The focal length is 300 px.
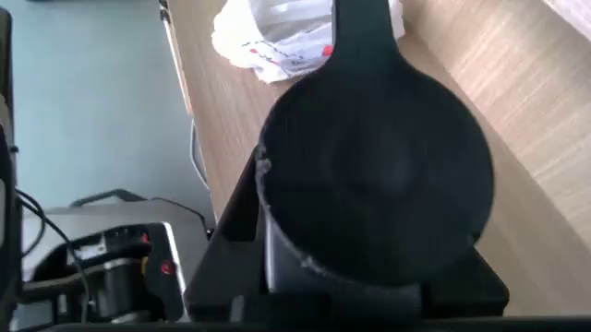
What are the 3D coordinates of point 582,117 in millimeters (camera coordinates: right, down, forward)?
(390, -64, 405)

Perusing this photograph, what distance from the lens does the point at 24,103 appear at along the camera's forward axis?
1.271m

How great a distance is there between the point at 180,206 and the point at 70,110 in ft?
2.379

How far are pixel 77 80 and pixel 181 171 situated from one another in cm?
70.6

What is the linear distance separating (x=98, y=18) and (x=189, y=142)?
37.66 inches

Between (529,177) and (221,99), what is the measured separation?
51.1 cm

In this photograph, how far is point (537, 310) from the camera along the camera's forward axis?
0.400 metres

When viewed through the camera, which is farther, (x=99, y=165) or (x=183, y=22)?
(x=99, y=165)

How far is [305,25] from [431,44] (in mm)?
264

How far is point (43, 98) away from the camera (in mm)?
1301

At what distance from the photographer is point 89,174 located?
1167 mm

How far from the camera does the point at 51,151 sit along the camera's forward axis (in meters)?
1.194

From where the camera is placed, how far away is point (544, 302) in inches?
16.11

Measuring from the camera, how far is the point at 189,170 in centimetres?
122.0

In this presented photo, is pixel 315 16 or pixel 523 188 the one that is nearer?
pixel 523 188

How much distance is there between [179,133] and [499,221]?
119.3 cm

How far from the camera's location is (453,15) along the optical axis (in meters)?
0.558

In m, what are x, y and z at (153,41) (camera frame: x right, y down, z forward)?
(-0.740, -0.655, 1.580)

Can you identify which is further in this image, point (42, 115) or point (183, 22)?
point (42, 115)

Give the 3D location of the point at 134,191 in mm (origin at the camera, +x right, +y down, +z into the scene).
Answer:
(-613, 101, 1152)

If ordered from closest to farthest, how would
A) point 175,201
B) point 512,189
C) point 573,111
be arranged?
1. point 573,111
2. point 512,189
3. point 175,201

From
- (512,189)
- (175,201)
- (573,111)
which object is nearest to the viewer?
(573,111)

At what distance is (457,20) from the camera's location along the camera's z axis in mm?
554
